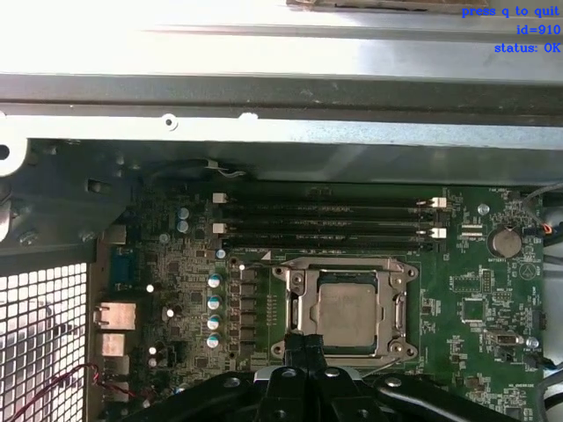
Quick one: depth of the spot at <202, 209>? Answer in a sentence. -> The spot at <202, 209> sits about 0.248m away.
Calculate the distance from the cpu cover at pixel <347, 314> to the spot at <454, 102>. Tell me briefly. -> Approximately 0.171m.
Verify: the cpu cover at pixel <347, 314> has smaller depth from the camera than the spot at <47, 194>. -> no
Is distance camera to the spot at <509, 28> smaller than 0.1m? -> no
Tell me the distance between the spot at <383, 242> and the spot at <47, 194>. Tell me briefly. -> Approximately 0.200m.
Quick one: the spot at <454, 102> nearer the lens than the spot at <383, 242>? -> yes
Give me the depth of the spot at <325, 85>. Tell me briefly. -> Somewhere near 0.099m.
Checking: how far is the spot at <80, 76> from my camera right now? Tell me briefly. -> 0.100m or so.
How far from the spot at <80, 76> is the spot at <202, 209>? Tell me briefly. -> Around 0.153m.
